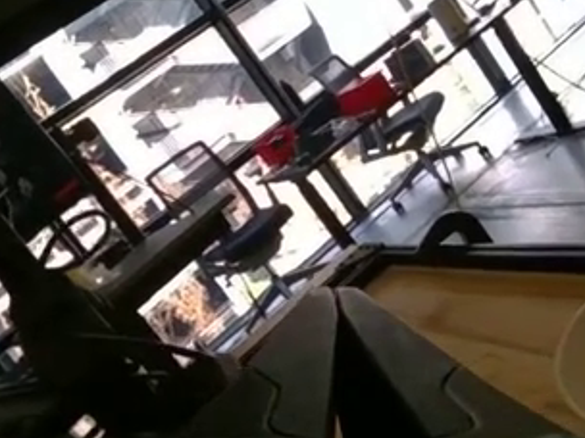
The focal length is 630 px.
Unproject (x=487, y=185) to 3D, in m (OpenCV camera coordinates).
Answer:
(1.157, -0.201, 3.752)

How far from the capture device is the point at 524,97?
4.204 m

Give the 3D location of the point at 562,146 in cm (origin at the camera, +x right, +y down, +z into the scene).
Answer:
(151.9, -40.7, 355.3)

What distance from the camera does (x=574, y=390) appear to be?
33.6 centimetres

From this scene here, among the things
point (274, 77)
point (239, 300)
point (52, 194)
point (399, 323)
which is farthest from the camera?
point (274, 77)

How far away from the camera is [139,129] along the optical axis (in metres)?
3.665

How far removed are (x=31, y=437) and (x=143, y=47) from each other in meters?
2.960

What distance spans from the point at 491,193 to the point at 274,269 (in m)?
1.323

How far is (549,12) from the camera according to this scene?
4698 millimetres

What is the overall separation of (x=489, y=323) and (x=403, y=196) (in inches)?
133.40

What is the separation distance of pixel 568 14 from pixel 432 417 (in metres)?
5.373

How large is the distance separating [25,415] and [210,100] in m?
2.889

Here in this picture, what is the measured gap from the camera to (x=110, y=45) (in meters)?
3.618

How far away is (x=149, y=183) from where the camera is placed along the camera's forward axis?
11.931 ft

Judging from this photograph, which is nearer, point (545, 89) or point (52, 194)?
point (52, 194)

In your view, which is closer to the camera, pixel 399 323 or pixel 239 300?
pixel 399 323

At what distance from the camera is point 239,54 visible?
12.718ft

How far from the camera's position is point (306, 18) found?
405.4 centimetres

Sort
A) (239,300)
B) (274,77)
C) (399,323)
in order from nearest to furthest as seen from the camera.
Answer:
(399,323) < (239,300) < (274,77)

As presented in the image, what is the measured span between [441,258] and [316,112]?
7.934ft

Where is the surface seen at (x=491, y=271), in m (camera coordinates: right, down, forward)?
(0.210, 0.056, 0.671)

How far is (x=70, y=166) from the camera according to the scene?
1.467 m
